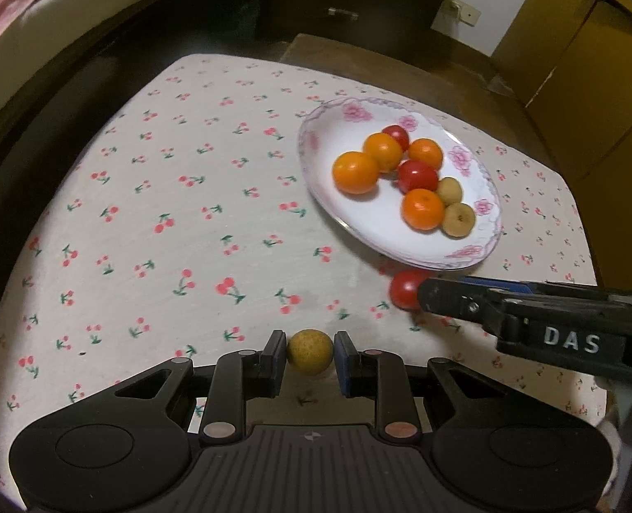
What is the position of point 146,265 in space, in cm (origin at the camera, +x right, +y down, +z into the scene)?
(-11.2, 0.5, 18.2)

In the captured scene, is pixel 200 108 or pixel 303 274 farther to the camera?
pixel 200 108

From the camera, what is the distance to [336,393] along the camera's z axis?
0.574 ft

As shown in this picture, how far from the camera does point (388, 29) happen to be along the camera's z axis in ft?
2.554

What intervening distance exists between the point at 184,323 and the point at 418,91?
425 mm

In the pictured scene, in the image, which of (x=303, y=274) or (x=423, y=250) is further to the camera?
(x=423, y=250)

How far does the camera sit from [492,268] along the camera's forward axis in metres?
0.248

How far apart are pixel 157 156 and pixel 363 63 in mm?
338

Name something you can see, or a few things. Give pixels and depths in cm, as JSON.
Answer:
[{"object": "small yellow-brown round fruit", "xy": [310, 353], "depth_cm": 14.1}, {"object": "plate", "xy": [313, 155], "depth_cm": 23.2}]

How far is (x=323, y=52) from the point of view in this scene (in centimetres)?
39.1

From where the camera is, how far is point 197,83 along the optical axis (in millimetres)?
281

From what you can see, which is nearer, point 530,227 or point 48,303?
point 48,303

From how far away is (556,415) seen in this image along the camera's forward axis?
0.049 meters

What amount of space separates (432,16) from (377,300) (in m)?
0.989

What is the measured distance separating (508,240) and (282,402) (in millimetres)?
262

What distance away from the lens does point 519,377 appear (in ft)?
0.671

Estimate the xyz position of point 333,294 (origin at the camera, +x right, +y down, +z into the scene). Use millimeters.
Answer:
(12, 25, 204)

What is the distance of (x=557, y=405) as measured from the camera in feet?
0.651
